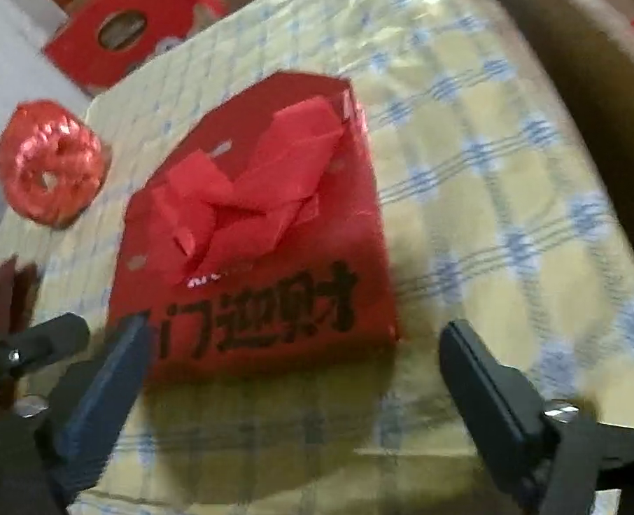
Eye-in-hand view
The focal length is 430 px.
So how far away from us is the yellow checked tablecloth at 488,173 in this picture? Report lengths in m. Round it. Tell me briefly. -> About 0.16 metres.
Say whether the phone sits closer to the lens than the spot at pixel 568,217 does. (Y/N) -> There isn't a phone in this view.
